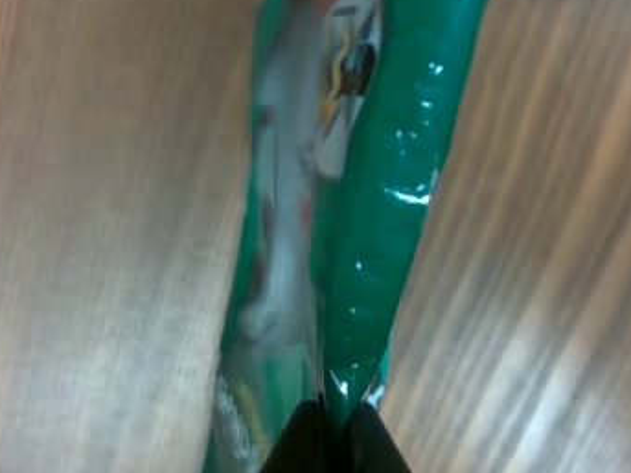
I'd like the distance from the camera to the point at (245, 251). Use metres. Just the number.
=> 0.247
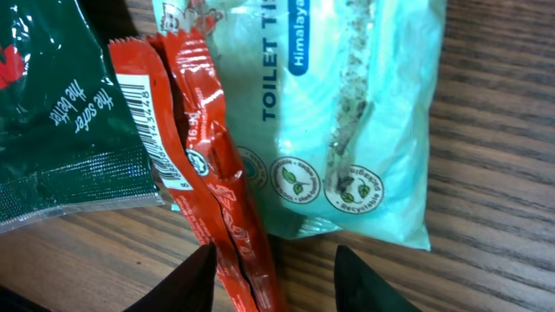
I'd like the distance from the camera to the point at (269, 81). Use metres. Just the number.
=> 0.064
